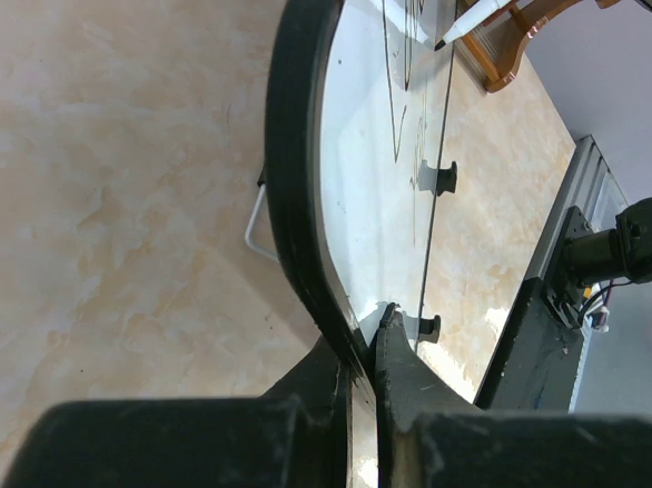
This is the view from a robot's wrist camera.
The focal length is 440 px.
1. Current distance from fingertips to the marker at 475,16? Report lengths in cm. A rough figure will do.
17 centimeters
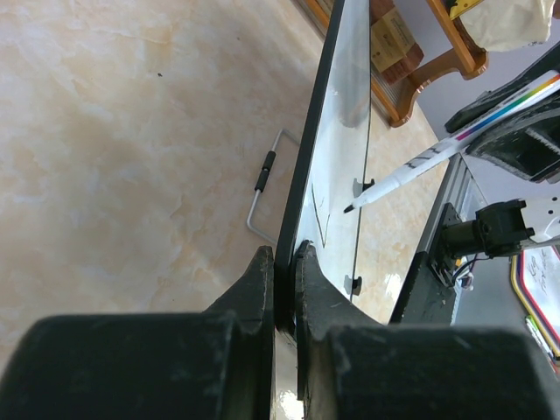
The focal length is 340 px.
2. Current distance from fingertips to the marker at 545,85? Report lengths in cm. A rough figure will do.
16 centimeters
